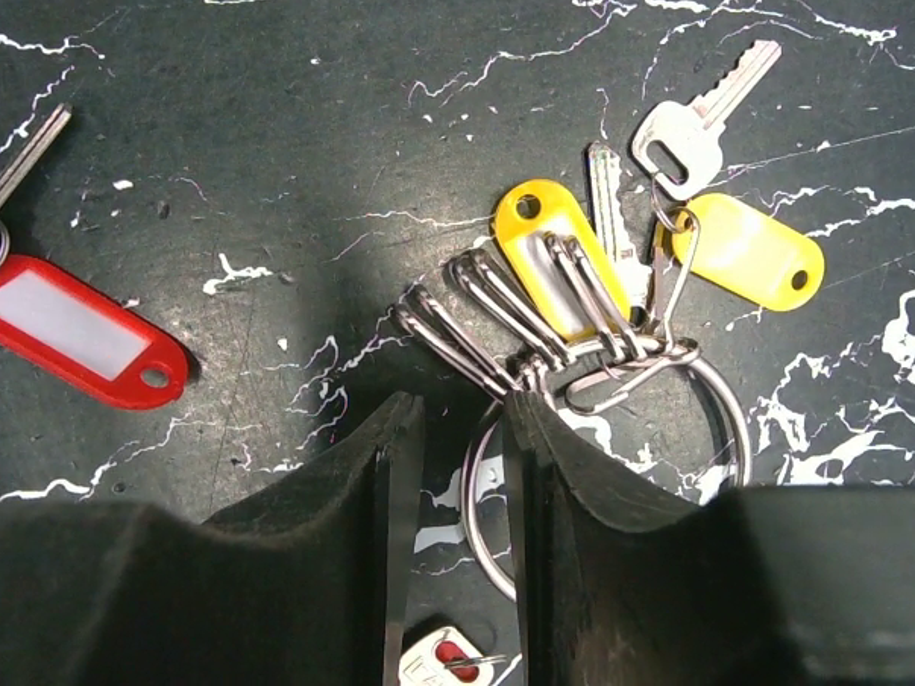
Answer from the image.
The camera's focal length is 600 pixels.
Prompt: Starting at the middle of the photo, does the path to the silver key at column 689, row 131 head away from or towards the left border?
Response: away from

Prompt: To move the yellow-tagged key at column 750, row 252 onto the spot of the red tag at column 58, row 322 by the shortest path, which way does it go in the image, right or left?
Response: left

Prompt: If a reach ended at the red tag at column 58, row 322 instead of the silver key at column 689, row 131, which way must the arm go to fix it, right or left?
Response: right

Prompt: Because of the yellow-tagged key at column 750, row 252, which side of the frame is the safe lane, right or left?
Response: left

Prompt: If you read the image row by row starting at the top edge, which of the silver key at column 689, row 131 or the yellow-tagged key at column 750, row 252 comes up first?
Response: the silver key

